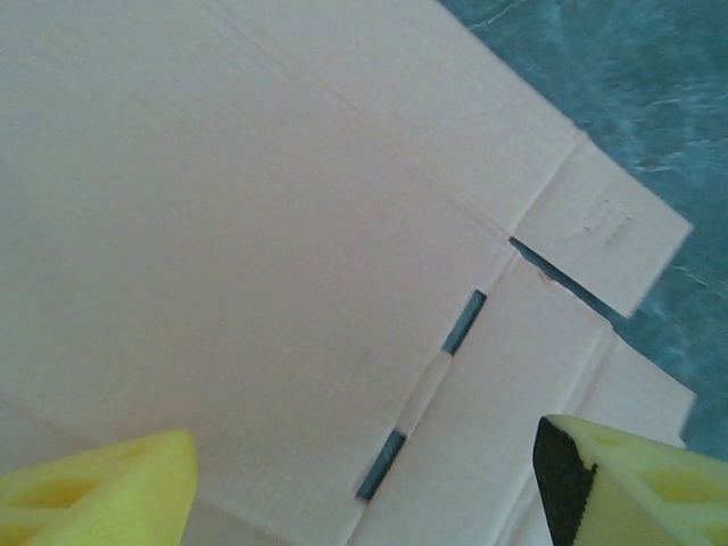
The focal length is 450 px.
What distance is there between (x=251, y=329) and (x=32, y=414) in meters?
0.051

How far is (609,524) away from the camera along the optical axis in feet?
0.223

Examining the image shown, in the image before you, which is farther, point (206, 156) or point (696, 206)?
point (696, 206)

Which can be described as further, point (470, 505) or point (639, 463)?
point (470, 505)

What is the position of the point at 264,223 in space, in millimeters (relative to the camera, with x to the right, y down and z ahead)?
(-24, -13, 114)

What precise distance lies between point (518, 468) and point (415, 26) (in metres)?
0.132

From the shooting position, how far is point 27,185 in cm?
10.0

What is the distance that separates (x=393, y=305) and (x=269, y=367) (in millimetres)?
37

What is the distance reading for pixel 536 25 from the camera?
13.9 cm

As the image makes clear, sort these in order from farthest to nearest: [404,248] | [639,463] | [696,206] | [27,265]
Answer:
1. [696,206]
2. [404,248]
3. [27,265]
4. [639,463]

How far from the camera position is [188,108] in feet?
0.360

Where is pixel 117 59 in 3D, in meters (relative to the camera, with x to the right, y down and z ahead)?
(-0.057, -0.051, 0.106)

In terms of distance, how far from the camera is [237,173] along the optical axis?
112 millimetres

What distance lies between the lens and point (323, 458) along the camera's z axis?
116 mm

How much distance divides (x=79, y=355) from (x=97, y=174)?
1.65 inches

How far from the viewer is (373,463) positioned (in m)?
0.119

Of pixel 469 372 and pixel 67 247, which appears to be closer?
pixel 67 247

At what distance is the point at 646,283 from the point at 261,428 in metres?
0.130

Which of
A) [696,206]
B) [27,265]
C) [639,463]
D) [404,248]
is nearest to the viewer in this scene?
[639,463]

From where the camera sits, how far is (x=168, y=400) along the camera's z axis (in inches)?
4.18

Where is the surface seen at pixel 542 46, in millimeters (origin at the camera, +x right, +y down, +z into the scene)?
(58, -72, 139)

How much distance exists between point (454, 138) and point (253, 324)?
0.253ft

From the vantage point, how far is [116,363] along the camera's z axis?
0.103 metres
